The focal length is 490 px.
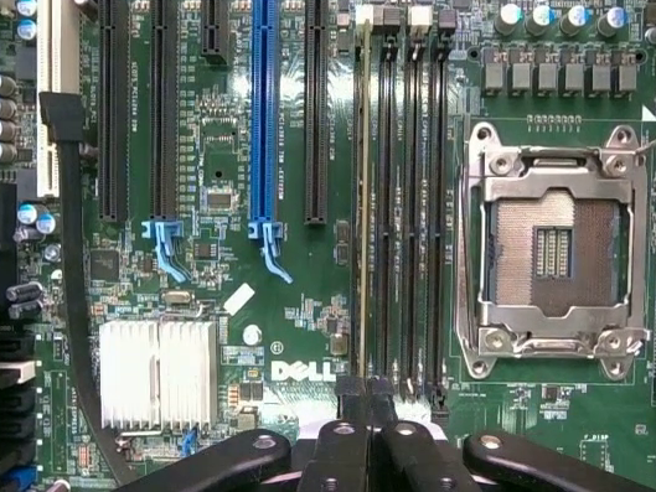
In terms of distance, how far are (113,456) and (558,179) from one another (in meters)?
0.207

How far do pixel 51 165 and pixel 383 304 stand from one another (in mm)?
139

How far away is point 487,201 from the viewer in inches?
7.53

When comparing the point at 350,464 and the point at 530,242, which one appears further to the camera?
the point at 530,242

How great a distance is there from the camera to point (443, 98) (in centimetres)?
19.2

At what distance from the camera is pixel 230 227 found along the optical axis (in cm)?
19.9

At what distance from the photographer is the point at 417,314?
19.5 centimetres

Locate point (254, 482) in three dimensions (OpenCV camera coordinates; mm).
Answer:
(-14, 45, 94)

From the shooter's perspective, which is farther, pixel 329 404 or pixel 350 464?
pixel 329 404

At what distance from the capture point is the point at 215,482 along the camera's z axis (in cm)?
8.8

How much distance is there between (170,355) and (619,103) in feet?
0.671

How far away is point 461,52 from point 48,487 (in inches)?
9.74

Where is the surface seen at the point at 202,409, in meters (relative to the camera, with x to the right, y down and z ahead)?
(-0.049, 0.064, 0.192)

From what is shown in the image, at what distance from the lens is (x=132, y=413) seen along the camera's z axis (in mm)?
191

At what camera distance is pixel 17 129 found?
0.200 metres

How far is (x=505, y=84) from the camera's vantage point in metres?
0.193

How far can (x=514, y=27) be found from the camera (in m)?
0.188

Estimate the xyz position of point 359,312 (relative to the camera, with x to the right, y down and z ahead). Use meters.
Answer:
(0.012, 0.027, 0.195)

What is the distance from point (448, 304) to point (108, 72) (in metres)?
0.163

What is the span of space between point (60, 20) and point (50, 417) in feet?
0.520

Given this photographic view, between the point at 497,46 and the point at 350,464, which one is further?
the point at 497,46
